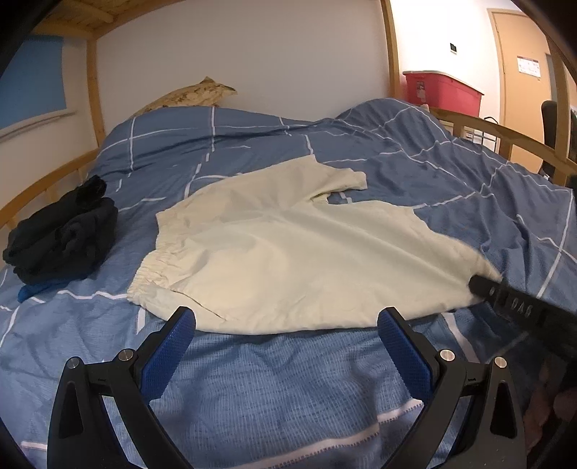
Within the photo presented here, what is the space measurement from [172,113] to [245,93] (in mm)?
503

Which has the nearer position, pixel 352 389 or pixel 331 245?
pixel 352 389

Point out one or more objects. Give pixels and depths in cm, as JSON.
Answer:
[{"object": "red bin", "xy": [440, 92], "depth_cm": 78.1}, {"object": "patterned pillow", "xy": [191, 96], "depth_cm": 72.3}, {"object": "blue checked bed cover", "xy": [252, 397], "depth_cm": 12.5}]

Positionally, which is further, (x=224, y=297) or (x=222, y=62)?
(x=222, y=62)

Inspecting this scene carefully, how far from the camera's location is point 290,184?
0.430 m

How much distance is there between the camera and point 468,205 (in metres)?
0.310

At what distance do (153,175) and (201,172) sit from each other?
213 mm

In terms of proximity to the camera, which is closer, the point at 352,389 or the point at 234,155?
the point at 352,389

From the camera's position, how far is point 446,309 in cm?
15.2

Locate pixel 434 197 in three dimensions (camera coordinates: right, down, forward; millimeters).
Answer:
(291, -95, 359)

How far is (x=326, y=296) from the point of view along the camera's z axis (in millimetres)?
203

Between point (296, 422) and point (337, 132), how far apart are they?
93.2 centimetres

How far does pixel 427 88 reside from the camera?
0.856m

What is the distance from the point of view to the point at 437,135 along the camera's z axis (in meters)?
0.650

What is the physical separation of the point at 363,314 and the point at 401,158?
546mm

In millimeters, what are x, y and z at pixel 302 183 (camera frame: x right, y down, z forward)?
(34, -125, 434)

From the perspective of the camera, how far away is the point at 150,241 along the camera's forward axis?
1.060 ft

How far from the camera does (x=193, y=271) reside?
0.768ft
